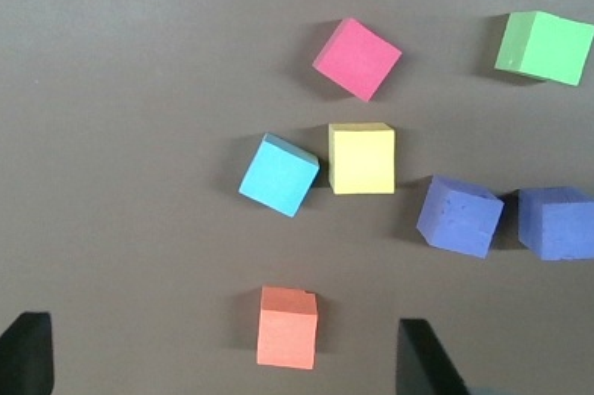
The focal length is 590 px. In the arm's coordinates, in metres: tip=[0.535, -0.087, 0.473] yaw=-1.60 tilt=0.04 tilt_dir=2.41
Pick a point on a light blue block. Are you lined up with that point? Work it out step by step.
Light blue block: at (282, 170)
Where the gripper would land: (263, 138)
Gap right in the image ~ 0.020 m
Gap up in the image ~ -0.029 m
Image right, in the arm's axes = (cos(yaw), sin(yaw)) = (cos(-1.60), sin(-1.60)) = (-0.029, -1.000)
Image up, in the arm's axes = (-sin(yaw), cos(yaw)) = (1.000, -0.029)
Move = gap right * image right + gap up * image up = 0.020 * (-0.029, -1.000) + (-0.029) * (1.000, -0.029) = (-0.030, -0.019) m
New position = tip + move = (0.535, -0.087) + (-0.030, -0.019) = (0.505, -0.106) m
Length of the move = sqrt((-0.030)**2 + (-0.019)**2) = 0.036 m
Lined up (within 0.02 m)? 0.036 >= 0.02, so no
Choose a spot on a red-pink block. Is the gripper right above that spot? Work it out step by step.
Red-pink block: at (356, 59)
Where the gripper would land: (263, 138)
Gap right in the image ~ 0.093 m
Gap up in the image ~ 0.079 m
Image right, in the arm's axes = (cos(yaw), sin(yaw)) = (cos(-1.60), sin(-1.60)) = (-0.029, -1.000)
Image up, in the arm's axes = (-sin(yaw), cos(yaw)) = (1.000, -0.029)
Move = gap right * image right + gap up * image up = 0.093 * (-0.029, -1.000) + 0.079 * (1.000, -0.029) = (0.076, -0.095) m
New position = tip + move = (0.535, -0.087) + (0.076, -0.095) = (0.611, -0.182) m
Length of the move = sqrt(0.076**2 + (-0.095)**2) = 0.122 m
Lined up (within 0.02 m)? 0.122 >= 0.02, so no
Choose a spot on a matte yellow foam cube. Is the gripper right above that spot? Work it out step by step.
Matte yellow foam cube: at (359, 147)
Where the gripper would land: (263, 138)
Gap right in the image ~ 0.096 m
Gap up in the image ~ -0.008 m
Image right, in the arm's axes = (cos(yaw), sin(yaw)) = (cos(-1.60), sin(-1.60)) = (-0.029, -1.000)
Image up, in the arm's axes = (-sin(yaw), cos(yaw)) = (1.000, -0.029)
Move = gap right * image right + gap up * image up = 0.096 * (-0.029, -1.000) + (-0.008) * (1.000, -0.029) = (-0.011, -0.096) m
New position = tip + move = (0.535, -0.087) + (-0.011, -0.096) = (0.524, -0.183) m
Length of the move = sqrt((-0.011)**2 + (-0.096)**2) = 0.097 m
Lined up (within 0.02 m)? 0.097 >= 0.02, so no
